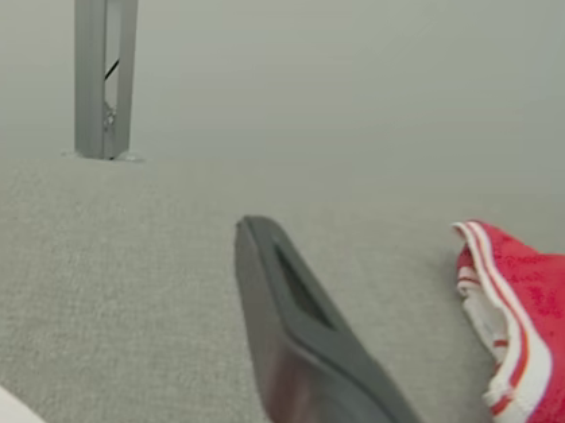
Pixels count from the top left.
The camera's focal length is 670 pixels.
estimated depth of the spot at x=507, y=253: 38 centimetres
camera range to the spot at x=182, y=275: 34 centimetres
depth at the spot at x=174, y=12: 72 centimetres
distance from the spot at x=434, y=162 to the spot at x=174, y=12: 34 centimetres
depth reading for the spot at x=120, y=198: 41 centimetres
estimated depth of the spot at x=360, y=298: 36 centimetres
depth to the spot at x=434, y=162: 83 centimetres
